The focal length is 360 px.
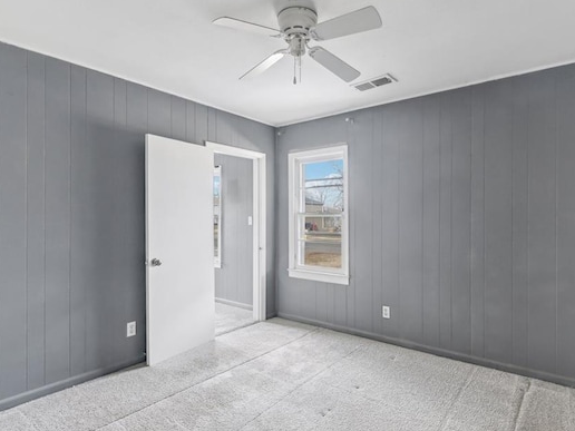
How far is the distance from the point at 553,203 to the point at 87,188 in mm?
3709

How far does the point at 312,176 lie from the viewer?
442cm

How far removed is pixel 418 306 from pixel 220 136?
2.75 metres

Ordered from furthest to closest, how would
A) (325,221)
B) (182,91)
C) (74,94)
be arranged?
(325,221)
(182,91)
(74,94)

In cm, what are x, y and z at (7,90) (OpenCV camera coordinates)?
(-192, -86, 251)

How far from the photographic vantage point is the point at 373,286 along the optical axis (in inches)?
149

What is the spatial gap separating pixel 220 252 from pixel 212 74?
2.83 meters

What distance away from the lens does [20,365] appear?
8.38 ft

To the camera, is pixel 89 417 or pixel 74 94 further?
pixel 74 94

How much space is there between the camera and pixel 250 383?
2.79m

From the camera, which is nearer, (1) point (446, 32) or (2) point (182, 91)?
(1) point (446, 32)

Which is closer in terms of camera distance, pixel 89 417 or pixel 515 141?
pixel 89 417

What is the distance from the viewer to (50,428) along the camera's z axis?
7.35ft

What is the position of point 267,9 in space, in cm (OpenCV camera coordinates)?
(-11, -119, 206)

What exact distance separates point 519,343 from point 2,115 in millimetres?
4259

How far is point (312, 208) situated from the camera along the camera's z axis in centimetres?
444

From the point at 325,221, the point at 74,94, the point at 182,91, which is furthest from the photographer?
the point at 325,221

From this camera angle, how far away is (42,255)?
2.68 meters

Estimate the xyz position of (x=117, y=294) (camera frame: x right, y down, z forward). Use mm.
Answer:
(-1468, 685, 3125)

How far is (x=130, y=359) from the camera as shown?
3.20 metres

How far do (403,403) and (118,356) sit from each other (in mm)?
2366

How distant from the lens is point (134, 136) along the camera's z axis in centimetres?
324

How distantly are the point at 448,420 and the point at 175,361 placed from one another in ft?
7.47
